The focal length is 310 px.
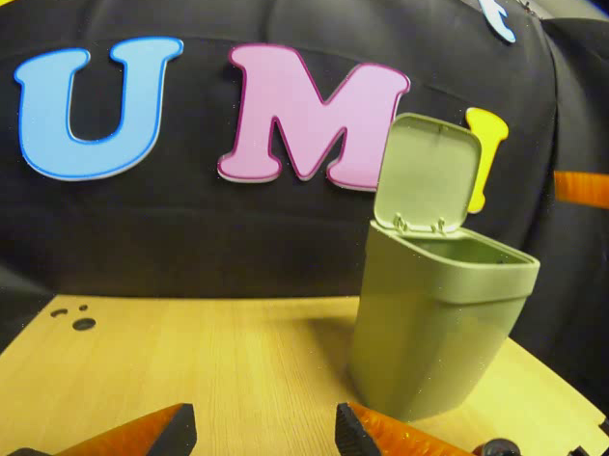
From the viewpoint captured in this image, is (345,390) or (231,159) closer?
(345,390)

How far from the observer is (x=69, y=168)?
431 millimetres

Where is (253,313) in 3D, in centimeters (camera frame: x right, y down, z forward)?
(-10.7, 20.6, 62.4)

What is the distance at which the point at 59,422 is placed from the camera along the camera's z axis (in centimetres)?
23.0

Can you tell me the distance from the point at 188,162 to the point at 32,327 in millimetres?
512

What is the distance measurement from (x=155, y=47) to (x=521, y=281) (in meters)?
0.667

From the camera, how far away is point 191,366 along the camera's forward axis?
1.392 feet

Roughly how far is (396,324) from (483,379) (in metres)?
0.297

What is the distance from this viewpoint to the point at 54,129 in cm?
39.0

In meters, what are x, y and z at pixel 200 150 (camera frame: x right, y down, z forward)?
(-0.177, -0.160, 0.509)

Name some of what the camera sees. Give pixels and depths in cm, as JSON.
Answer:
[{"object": "open garbage bin", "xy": [430, 332], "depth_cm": 30.9}]

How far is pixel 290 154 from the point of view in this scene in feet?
1.808

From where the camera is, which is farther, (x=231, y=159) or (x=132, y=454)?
(x=231, y=159)

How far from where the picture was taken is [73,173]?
1.439ft

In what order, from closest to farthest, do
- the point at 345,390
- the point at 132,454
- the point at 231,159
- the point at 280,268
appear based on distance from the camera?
the point at 132,454 → the point at 345,390 → the point at 231,159 → the point at 280,268

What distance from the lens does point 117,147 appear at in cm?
45.0

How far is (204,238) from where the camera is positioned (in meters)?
0.584

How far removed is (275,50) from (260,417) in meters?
0.668
